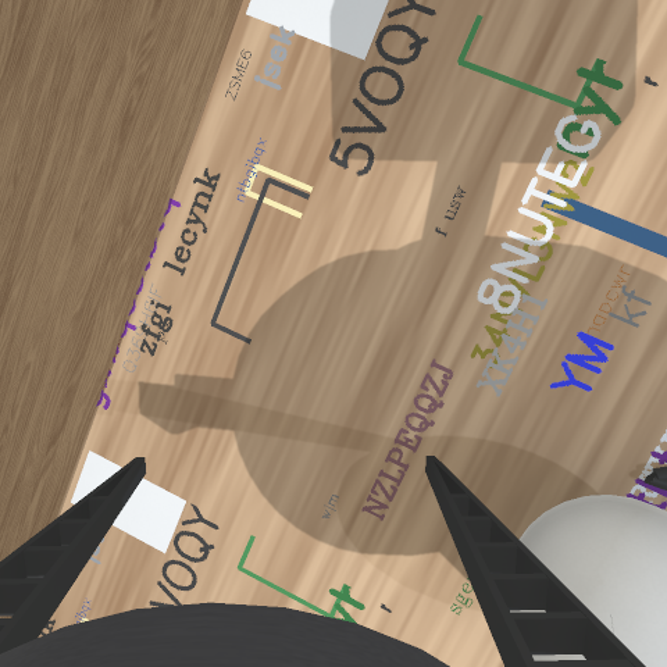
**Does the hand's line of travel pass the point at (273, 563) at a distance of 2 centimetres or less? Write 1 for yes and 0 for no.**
0

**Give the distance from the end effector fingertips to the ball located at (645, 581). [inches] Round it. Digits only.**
4

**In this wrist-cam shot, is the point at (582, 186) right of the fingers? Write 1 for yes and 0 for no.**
1

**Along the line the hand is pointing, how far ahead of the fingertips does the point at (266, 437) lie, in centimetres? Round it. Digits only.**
2

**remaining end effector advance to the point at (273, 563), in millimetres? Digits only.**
15

